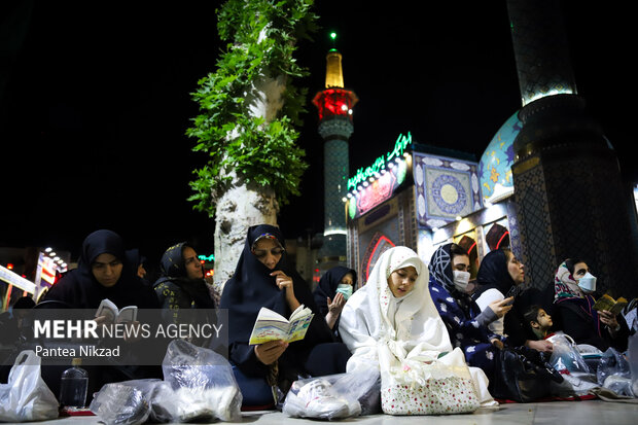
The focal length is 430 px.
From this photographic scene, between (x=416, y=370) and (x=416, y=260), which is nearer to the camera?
(x=416, y=370)

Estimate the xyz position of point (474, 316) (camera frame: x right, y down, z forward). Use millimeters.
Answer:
(1189, 793, 3246)

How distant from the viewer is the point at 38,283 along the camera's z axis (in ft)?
61.4

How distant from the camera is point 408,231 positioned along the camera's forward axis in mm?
12805

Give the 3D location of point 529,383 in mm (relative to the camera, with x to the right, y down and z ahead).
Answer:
(1338, 1086, 2707)

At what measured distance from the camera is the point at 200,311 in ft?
10.8

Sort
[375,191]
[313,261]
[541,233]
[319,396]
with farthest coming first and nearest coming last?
[313,261]
[375,191]
[541,233]
[319,396]

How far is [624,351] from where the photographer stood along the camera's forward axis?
13.1 feet

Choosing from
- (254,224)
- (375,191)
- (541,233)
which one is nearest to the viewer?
(254,224)

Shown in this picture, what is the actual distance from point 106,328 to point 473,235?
9962 mm

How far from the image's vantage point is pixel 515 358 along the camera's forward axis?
8.95ft

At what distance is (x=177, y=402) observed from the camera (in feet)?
6.23

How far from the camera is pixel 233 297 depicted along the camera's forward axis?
104 inches

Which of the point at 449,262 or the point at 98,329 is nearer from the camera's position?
the point at 98,329

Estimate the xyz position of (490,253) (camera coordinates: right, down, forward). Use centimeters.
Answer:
(153, 37, 381)

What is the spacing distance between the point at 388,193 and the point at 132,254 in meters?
11.6

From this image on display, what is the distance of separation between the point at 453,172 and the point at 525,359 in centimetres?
1075

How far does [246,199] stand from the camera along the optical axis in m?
3.23

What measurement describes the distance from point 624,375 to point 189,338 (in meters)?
3.07

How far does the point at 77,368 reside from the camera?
2.39 meters

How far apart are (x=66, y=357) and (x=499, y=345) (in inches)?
107

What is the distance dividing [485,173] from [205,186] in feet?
35.9

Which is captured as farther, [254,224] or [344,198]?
[344,198]
